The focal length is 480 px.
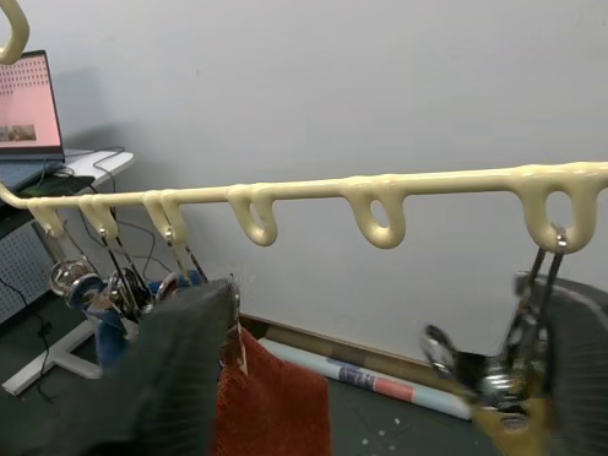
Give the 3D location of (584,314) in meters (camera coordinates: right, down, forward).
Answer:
(0.049, 0.015, 0.079)

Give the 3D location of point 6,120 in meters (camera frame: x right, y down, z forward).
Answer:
(-0.656, -0.237, 1.095)

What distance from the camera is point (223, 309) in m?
0.102

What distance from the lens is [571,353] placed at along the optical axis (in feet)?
0.268

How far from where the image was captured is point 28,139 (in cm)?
108.9

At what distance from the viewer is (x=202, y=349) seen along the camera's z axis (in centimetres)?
8.7

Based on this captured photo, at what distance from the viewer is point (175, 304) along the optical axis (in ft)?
0.295

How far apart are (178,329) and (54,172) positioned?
3.717 feet

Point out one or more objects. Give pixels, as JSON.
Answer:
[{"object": "free metal clip", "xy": [520, 419]}, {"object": "cream clip hanger", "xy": [457, 178]}]

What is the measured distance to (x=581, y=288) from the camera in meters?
0.087

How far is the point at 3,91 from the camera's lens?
3.510 feet

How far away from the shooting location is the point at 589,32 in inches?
26.71
